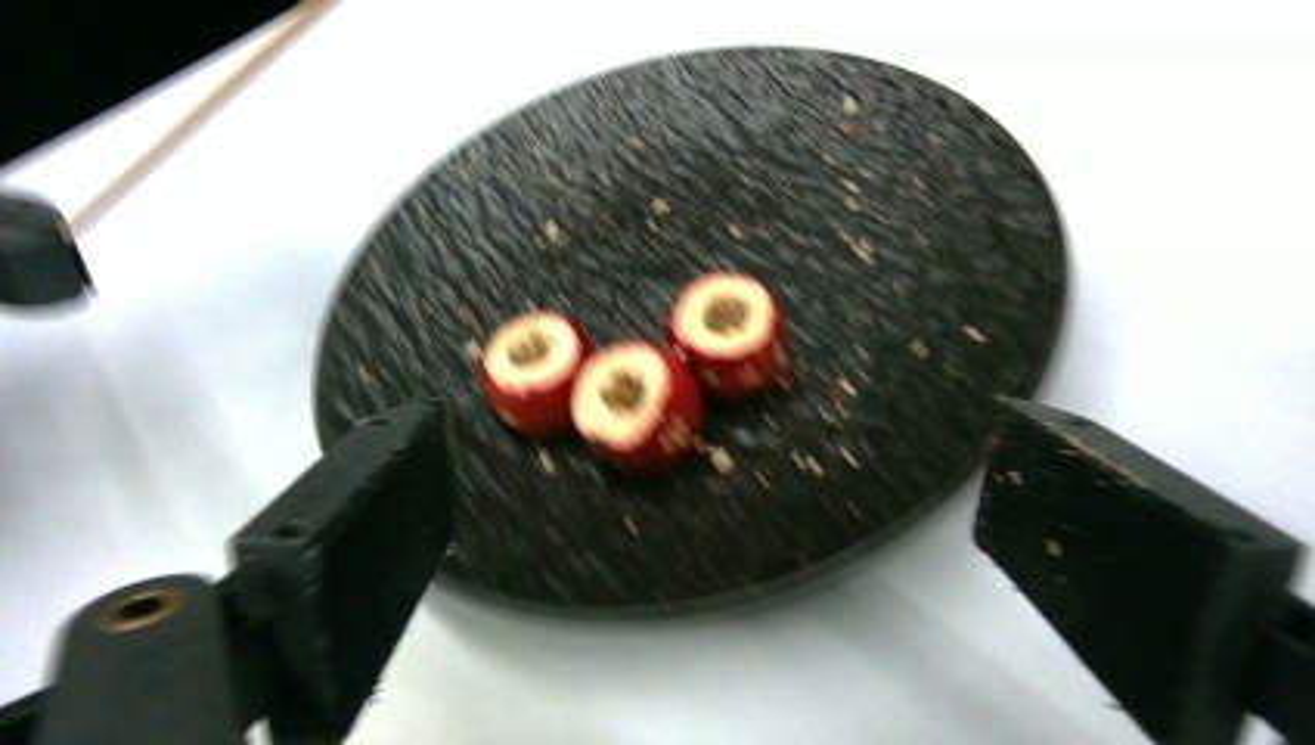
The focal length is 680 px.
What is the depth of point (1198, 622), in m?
0.061
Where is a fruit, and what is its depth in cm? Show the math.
Pixel: (637, 398)
Opposite edges: (590, 358), (685, 452)
Size in the image = sqrt((685 - 590)^2 + (452 - 358)^2) = 134 px
True size ≈ 3.2 cm
Distance from the camera = focal length * true size / size in the image = 680 * 3.2 / 134 = 16.2 cm
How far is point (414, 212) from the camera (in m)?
0.236
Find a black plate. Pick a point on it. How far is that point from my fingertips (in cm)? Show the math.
Where the fingertips would meet: pixel (709, 411), depth ≈ 11.2 cm
Black plate: pixel (795, 166), depth ≈ 21.4 cm
Ahead = object depth - fingertip depth = 21.4 - 11.2 = 10.2 cm
Right of the fingertips ≈ 3.5 cm
Down from the fingertips ≈ -7.2 cm
Total distance = sqrt(ahead^2 + right^2 + down^2) = sqrt(10.2^2 + 3.5^2 + (-7.2)^2) = 13.0 cm
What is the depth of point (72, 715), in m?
0.047
